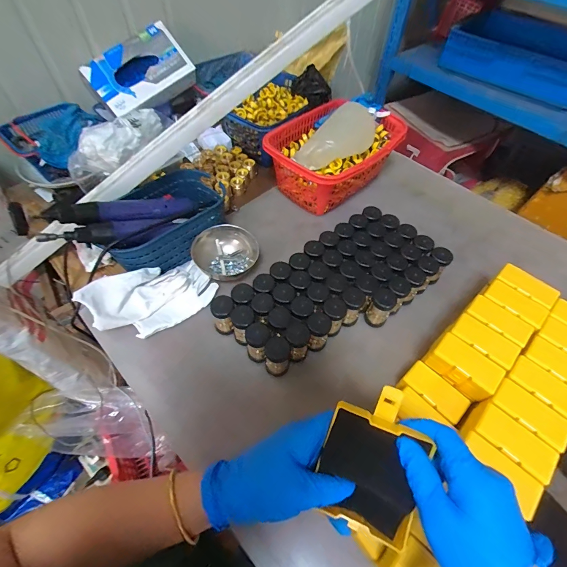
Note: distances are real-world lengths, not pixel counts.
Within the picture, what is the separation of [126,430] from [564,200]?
1.55 m

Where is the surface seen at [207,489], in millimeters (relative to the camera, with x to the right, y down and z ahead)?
(-63, 169, 258)

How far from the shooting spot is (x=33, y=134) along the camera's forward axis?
2.342 feet

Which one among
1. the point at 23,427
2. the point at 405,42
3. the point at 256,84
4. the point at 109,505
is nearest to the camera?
the point at 109,505

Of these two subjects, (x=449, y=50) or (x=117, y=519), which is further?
(x=449, y=50)

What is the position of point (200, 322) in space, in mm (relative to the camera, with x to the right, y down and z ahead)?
(-134, 63, 507)

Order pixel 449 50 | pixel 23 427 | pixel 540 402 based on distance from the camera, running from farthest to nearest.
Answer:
pixel 449 50 > pixel 23 427 > pixel 540 402

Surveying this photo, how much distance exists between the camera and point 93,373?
82.4cm

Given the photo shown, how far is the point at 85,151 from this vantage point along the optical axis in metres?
0.60

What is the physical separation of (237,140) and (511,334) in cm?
66.8

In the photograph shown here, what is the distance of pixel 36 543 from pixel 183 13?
105.6cm

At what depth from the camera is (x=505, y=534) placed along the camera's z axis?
0.20 m

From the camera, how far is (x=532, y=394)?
0.38m

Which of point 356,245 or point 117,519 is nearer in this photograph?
point 117,519

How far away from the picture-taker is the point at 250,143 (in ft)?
2.40

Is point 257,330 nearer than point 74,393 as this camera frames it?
Yes

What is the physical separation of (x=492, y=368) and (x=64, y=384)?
884mm

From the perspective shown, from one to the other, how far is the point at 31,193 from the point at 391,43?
4.350 ft

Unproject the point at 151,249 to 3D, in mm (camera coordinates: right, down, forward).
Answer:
(-212, -54, 504)

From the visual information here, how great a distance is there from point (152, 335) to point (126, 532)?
0.871 ft

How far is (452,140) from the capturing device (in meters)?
1.49

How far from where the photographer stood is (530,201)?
118.4cm

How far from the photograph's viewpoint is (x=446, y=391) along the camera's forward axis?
0.42 meters
